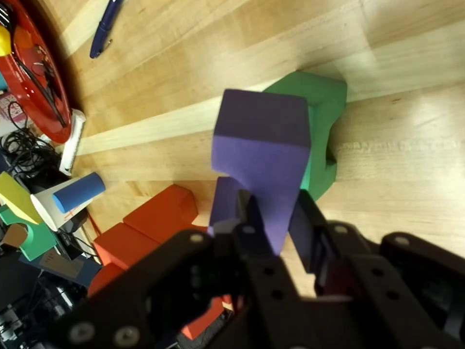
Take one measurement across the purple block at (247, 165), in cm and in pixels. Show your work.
Physical size: about 4.0 cm
Endpoints: (212, 157), (302, 178)
Apparent size = sqrt((302 - 212)^2 + (178 - 157)^2) = 92 px
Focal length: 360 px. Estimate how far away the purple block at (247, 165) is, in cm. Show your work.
Depth = focal length * physical size / apparent size = 360 * 4.0 / 92 = 15.7 cm
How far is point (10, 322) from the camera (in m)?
3.843
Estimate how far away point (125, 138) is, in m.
0.445
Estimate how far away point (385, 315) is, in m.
0.078
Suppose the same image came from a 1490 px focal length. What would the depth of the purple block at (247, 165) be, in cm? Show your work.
Depth = focal length * physical size / apparent size = 1490 * 4.0 / 92 = 64.8 cm
